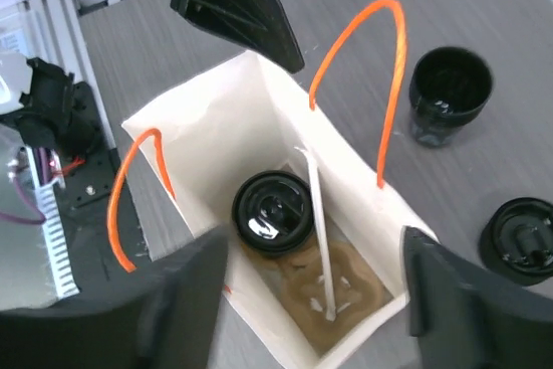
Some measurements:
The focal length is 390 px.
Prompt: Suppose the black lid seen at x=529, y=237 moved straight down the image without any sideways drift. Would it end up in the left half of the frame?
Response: no

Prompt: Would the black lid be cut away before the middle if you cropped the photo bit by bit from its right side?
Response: yes

